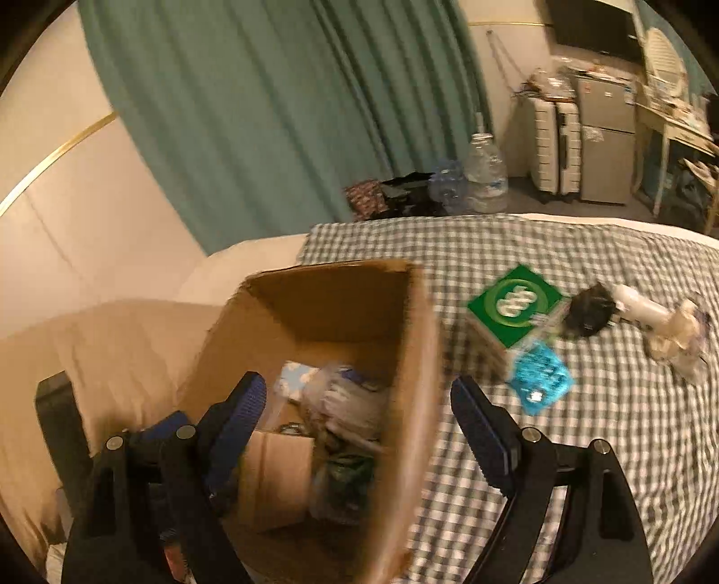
Prompt: How far is the spot at x=339, y=205 from where the picture was taken (meters)? Answer in a sentence.
Response: The depth is 1.429 meters.

Prompt: What's the camera's distance to the spot at x=411, y=136 (meters)? Answer in a sentence.
Response: The spot at x=411, y=136 sits about 1.749 meters away.

Prompt: I want the depth gap: how far behind the spot at x=205, y=448 is the spot at x=325, y=122 (meters)? Answer in a sentence.
Response: The spot at x=325, y=122 sits 1.344 meters further back.

Prompt: i need the depth for the spot at x=265, y=170
Report lengths in meters. Answer in a sentence.
Response: Its depth is about 0.995 meters.

Prompt: I'm trying to figure out if the spot at x=157, y=155 or the spot at x=561, y=179 is closer to the camera. Which? Answer in a sentence.
Response: The spot at x=157, y=155 is nearer the lens.

